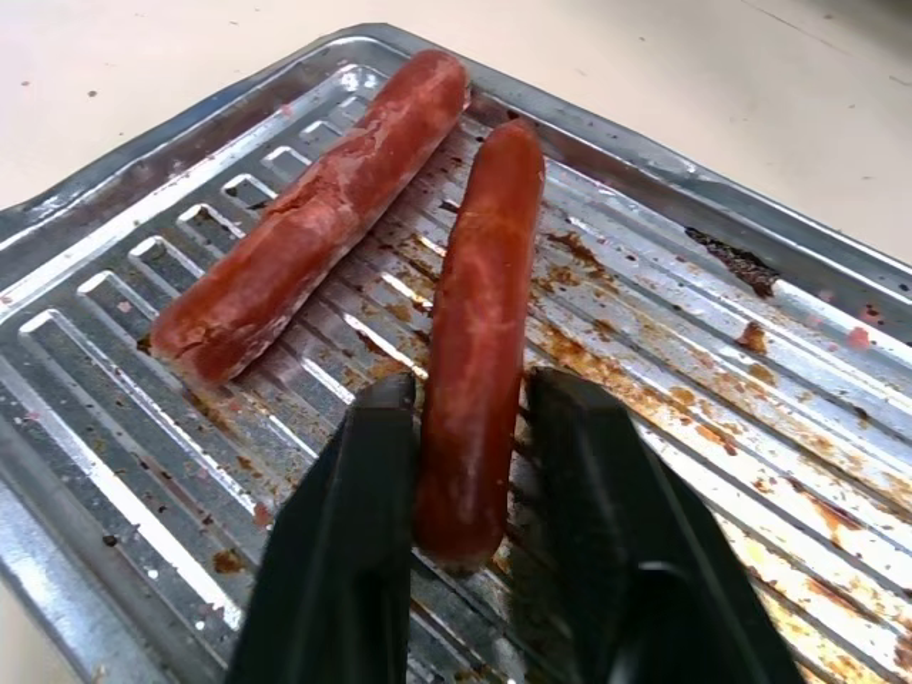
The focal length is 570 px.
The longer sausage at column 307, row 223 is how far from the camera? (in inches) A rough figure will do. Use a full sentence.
From the viewpoint of this photo, the longer sausage at column 307, row 223 is 4 inches away.
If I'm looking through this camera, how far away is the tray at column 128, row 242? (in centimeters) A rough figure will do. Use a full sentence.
In camera coordinates, the tray at column 128, row 242 has a depth of 12 centimeters.
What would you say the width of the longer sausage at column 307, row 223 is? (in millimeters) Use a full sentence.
The physical width of the longer sausage at column 307, row 223 comes out to 17 millimeters.
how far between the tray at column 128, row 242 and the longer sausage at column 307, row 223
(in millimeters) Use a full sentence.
As the crow flies, the tray at column 128, row 242 to the longer sausage at column 307, row 223 is 48 millimeters.
